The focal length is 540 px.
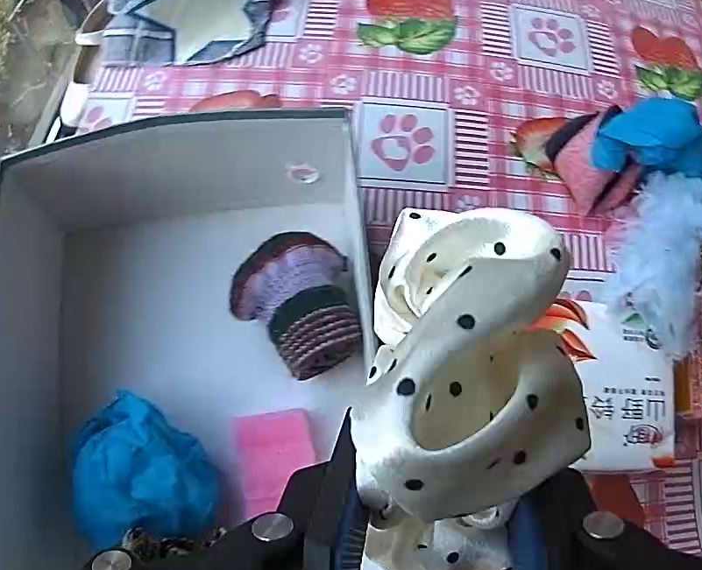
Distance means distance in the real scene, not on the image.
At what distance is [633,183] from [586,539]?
328 mm

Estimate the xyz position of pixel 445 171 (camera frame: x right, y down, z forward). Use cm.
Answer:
(6.4, -7.9, 36.2)

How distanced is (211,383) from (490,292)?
262 millimetres

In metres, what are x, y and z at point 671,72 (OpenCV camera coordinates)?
(0.286, -0.199, 0.400)

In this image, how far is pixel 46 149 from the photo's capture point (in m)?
0.255

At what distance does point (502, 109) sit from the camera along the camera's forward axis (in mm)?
380

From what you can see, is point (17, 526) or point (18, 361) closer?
point (17, 526)

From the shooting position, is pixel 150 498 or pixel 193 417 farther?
pixel 193 417

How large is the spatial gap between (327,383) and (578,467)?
150 mm

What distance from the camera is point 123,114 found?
14.78 inches

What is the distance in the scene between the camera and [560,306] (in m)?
0.267

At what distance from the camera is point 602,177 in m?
0.323

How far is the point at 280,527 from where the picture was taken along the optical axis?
7.9 cm

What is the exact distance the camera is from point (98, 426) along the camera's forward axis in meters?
0.273

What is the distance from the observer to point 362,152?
36.6 cm

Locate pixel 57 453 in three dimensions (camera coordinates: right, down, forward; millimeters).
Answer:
(-185, 101, 286)

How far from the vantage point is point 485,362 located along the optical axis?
7.8 cm

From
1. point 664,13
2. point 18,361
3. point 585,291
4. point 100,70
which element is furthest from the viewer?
point 664,13

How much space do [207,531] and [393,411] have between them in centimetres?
23.7

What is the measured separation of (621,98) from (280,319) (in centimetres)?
33.0

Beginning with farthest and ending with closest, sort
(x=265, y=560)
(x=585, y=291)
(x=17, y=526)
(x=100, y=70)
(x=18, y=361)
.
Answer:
(x=100, y=70)
(x=585, y=291)
(x=18, y=361)
(x=17, y=526)
(x=265, y=560)

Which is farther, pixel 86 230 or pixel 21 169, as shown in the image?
pixel 86 230

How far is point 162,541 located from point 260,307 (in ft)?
0.446
